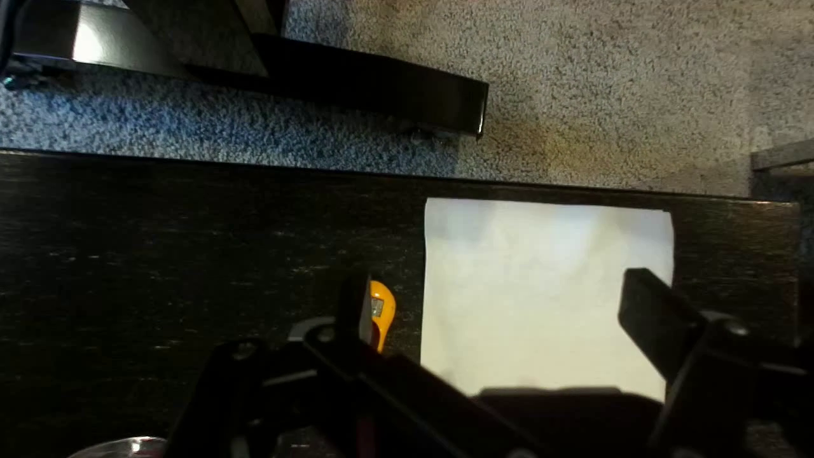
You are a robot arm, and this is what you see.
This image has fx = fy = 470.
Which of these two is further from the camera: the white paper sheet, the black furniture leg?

the black furniture leg

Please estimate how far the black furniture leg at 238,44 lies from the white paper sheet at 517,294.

roughly 35.4 cm

